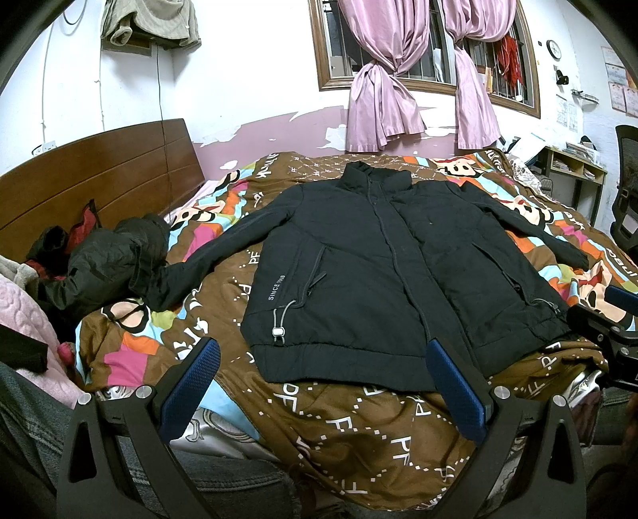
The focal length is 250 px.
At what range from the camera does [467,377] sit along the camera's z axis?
0.069 m

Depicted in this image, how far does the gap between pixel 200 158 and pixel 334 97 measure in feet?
2.877

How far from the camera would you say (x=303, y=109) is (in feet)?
3.774

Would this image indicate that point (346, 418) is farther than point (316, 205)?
No

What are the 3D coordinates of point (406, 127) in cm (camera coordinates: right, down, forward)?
(47.9, -79.5, 114.5)

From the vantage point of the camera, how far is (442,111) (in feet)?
3.638

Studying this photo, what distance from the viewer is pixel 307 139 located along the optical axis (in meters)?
1.257

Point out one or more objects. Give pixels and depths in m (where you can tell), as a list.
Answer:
- wooden headboard (99,175)
- large black zip-up jacket (374,271): 0.298 m
- pink blanket (24,319)
- dark padded garment (103,259)

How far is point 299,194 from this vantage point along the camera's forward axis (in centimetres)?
56.0

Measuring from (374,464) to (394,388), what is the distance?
65mm

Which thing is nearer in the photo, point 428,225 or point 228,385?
point 228,385

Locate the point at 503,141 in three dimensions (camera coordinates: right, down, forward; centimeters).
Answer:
(121.9, -85.2, 111.9)

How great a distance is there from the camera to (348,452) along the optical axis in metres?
0.143

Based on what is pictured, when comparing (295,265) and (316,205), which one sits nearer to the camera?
(295,265)

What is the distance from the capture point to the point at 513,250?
0.315 meters

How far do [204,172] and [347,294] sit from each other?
146.5 centimetres

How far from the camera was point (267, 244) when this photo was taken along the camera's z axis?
0.370 metres
